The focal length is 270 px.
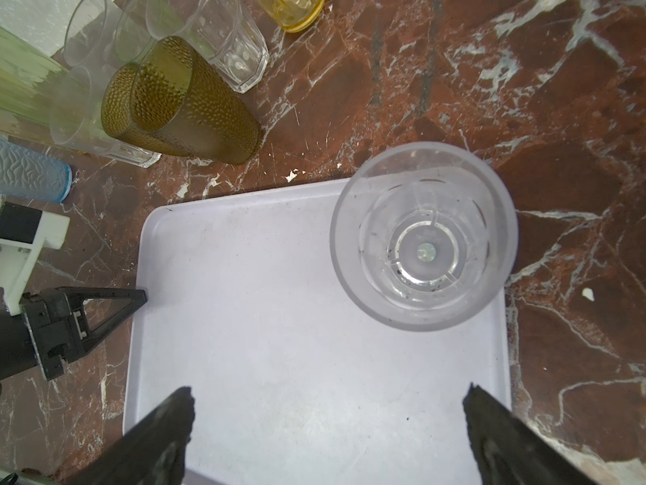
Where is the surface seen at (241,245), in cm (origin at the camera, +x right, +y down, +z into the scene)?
(-8.5, 0.4, 28.8)

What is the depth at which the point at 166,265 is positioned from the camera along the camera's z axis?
0.333 meters

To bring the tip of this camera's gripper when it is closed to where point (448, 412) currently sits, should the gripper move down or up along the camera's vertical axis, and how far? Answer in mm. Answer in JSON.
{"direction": "down", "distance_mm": 61}

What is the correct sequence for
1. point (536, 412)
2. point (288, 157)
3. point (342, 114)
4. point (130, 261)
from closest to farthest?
point (536, 412)
point (342, 114)
point (288, 157)
point (130, 261)

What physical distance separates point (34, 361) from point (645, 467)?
45.6cm

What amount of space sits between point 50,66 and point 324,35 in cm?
33.5

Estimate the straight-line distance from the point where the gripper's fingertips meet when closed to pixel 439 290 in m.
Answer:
0.142

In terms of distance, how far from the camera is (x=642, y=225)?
0.533ft

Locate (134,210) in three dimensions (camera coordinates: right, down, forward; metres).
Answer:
(-0.259, -0.041, 0.380)

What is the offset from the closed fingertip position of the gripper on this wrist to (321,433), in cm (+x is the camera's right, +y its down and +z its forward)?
(-0.1, 9.7, 13.3)

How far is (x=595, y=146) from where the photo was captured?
0.578ft

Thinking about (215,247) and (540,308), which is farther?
(215,247)

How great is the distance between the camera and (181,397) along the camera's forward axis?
8.9cm

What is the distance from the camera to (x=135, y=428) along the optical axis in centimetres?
7.5

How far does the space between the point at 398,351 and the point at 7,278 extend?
1.093 feet

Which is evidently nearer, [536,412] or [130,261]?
[536,412]

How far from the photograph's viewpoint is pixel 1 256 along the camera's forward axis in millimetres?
233

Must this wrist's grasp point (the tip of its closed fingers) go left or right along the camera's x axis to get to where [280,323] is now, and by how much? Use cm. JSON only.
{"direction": "left", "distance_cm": 4.0}

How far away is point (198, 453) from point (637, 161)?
1.384ft

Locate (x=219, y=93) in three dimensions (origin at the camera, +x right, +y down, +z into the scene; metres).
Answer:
(-0.087, -0.118, 0.233)

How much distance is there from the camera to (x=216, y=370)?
282 millimetres

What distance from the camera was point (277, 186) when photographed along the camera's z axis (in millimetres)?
282

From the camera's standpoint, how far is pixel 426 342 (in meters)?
0.203

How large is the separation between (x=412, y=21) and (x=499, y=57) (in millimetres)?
83

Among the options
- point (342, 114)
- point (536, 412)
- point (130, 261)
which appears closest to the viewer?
point (536, 412)

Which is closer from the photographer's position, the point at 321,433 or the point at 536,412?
the point at 536,412

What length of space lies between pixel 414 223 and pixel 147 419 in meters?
0.194
